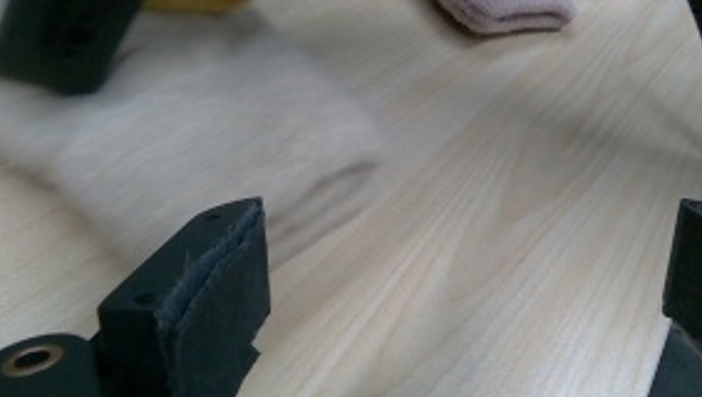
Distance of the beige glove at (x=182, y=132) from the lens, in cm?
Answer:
18.9 cm.
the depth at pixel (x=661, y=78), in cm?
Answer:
27.5 cm.
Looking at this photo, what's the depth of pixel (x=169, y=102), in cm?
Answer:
19.5 cm.
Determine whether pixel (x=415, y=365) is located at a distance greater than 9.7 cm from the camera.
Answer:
Yes.
